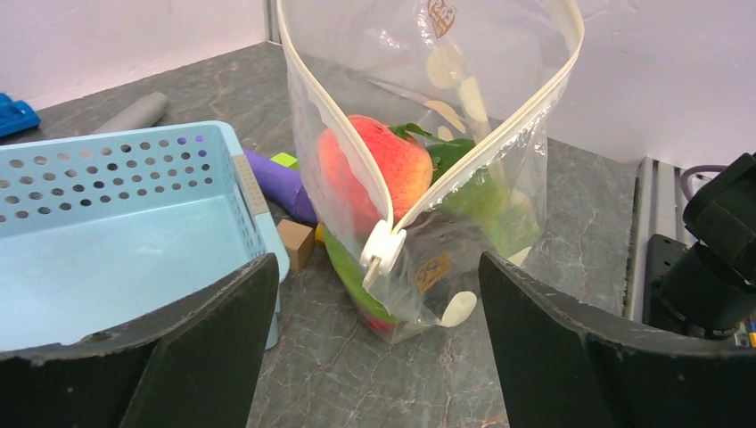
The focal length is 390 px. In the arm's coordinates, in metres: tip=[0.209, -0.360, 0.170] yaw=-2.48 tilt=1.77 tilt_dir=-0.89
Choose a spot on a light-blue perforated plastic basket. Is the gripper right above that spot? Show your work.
Light-blue perforated plastic basket: at (135, 214)
Where the gripper would land: below the picture
Offset right in the picture: about -0.221 m
Offset up in the picture: about 0.181 m
Picture right, in the arm's axes = (cos(yaw), sin(yaw)) = (cos(-2.48), sin(-2.48)) = (-0.789, -0.614)
Picture up, in the arm's axes = (-sin(yaw), cos(yaw)) = (0.614, -0.789)
Move = offset right * picture right + offset up * picture up = -0.221 * (-0.789, -0.614) + 0.181 * (0.614, -0.789) = (0.286, -0.007) m
Goal = tip + move = (0.209, -0.360) + (0.286, -0.007) = (0.495, -0.367) m
Length of the move = sqrt(0.286^2 + (-0.007)^2) = 0.286 m
Lined up (within 0.02 m)? 0.286 >= 0.02, so no
